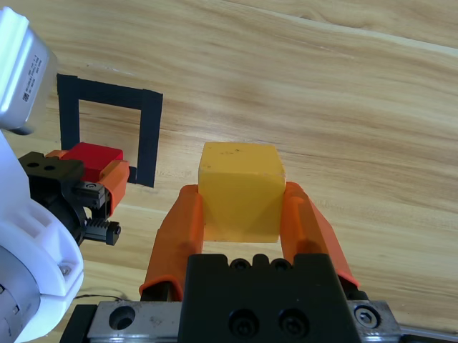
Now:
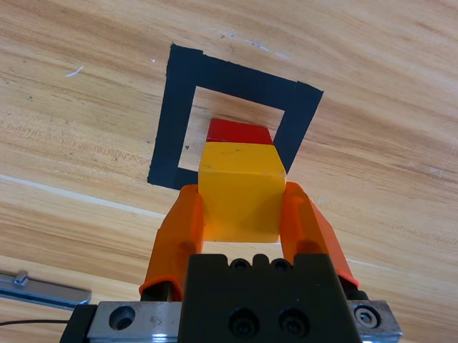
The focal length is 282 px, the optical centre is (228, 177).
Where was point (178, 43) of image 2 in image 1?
[61, 73]
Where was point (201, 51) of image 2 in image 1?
[76, 76]
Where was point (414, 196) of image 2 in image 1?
hidden
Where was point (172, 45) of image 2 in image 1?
[57, 74]
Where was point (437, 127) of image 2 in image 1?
[252, 111]
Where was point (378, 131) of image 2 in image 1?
[211, 117]
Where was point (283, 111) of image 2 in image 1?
[139, 111]
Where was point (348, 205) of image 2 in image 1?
hidden
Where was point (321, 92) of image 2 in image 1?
[161, 94]
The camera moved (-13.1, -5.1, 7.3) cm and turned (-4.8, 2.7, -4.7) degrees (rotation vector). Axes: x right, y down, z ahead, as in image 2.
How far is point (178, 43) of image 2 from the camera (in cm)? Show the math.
Same point in image 1: (61, 73)
Lens distortion: small
With the camera's turn undone = (61, 73) rotated by (4.8, -2.7, 4.7) degrees = (46, 27)
Disparity in x = 46 − 178 = -132 px
Pixels from centre = 46 − 228 = -182 px
Depth = (focal length × move right − pixels from centre × move ahead) / disparity = (282 × (-13.1) − (-182) × 7.3) / (-132) = (-3694.2 − (-1328.6)) / (-132) = -2365.6 / (-132) = 17.9 cm
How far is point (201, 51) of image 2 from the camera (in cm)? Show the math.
Same point in image 1: (76, 76)
Lens distortion: small
With the camera's turn undone = (76, 76) rotated by (4.8, -2.7, 4.7) degrees = (63, 32)
Disparity in x = 63 − 201 = -138 px
Pixels from centre = 63 − 228 = -165 px
Depth = (focal length × move right − pixels from centre × move ahead) / disparity = (282 × (-13.1) − (-165) × 7.3) / (-138) = (-3694.2 − (-1204.5)) / (-138) = -2489.7 / (-138) = 18.0 cm
